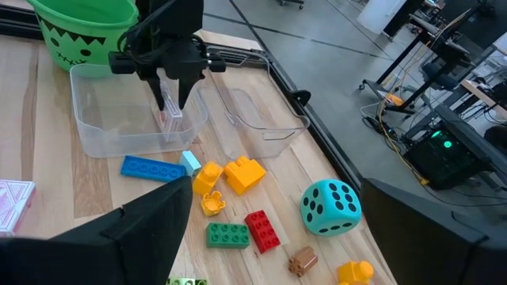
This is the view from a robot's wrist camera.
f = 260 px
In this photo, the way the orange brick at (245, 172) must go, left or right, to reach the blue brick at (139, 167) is left.
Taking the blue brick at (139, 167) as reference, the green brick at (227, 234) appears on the right side in the photo.
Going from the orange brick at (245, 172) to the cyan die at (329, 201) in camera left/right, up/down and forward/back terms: 0.15 metres right, 0.05 metres down and 0.03 metres back.
